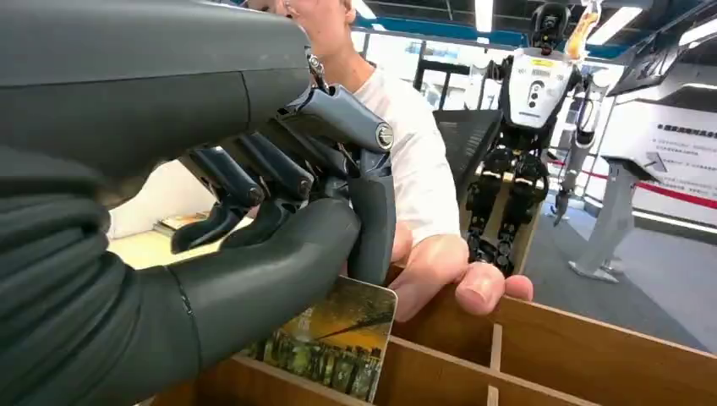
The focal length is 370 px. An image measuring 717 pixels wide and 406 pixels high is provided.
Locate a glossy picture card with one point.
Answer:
[334, 337]

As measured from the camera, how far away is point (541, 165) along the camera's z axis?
1849mm

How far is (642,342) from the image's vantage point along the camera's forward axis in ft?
0.43

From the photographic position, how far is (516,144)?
6.092ft

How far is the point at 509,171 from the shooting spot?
1.89 m

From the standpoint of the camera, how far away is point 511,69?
1723mm

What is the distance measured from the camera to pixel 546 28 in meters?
1.74
